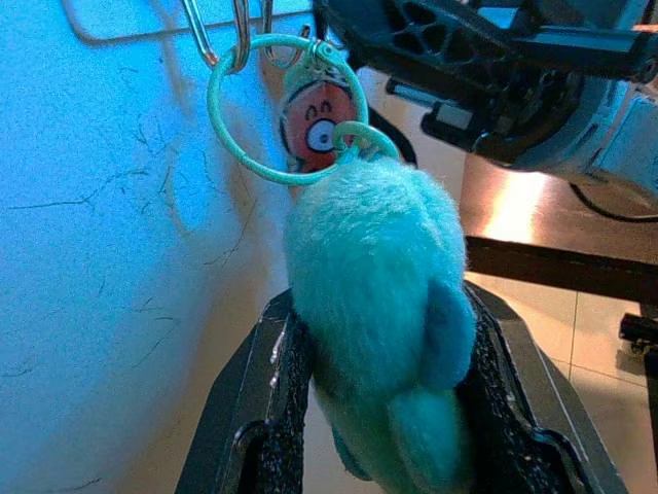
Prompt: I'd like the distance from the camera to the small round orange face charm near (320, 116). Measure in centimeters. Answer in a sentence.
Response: The camera is separated from the small round orange face charm near (320, 116) by 11.3 centimeters.

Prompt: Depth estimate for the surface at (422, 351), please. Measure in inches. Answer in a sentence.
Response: The distance from the camera to the surface at (422, 351) is 2.9 inches.

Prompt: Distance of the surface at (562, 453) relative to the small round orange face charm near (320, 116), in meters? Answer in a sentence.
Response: As the crow flies, the small round orange face charm near (320, 116) to the surface at (562, 453) is 0.092 meters.

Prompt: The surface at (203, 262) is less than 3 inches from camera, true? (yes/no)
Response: No

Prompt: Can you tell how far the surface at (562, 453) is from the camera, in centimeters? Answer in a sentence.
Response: The distance between the lens and the surface at (562, 453) is 6.0 centimeters.

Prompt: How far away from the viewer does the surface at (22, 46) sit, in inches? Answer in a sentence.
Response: From the lens, the surface at (22, 46) is about 3.3 inches away.

